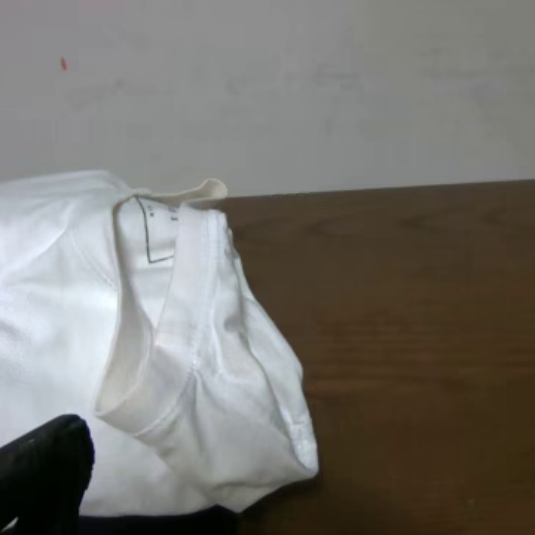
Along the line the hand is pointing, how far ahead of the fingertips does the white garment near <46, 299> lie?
102 mm
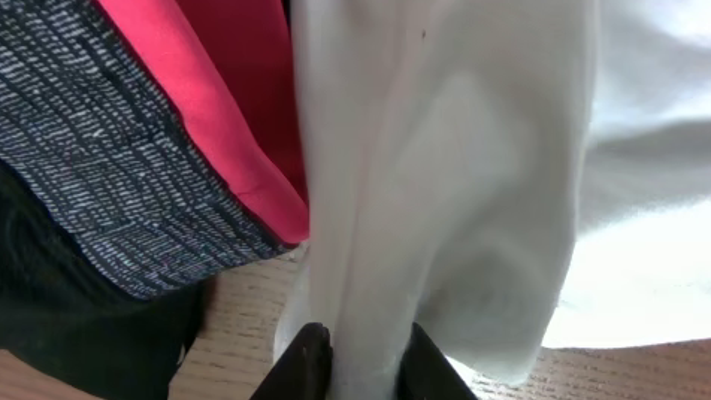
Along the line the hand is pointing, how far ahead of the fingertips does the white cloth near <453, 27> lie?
55 mm
